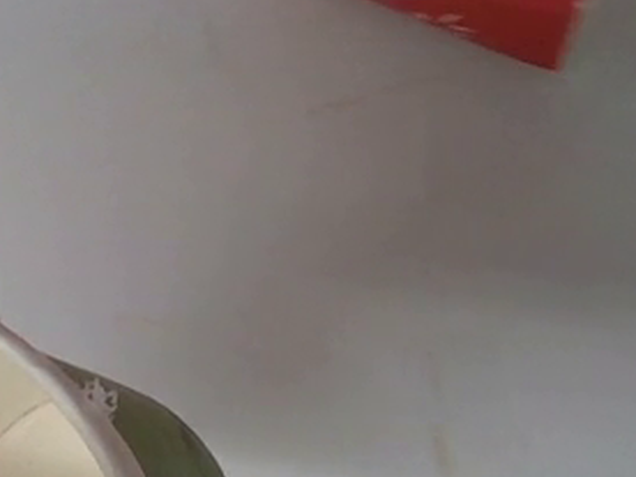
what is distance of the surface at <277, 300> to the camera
0.277 meters
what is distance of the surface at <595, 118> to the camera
0.273 meters
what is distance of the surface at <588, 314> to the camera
0.266 meters
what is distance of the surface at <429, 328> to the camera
0.271 meters
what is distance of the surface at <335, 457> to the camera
0.269 meters
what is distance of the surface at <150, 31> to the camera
0.294 meters
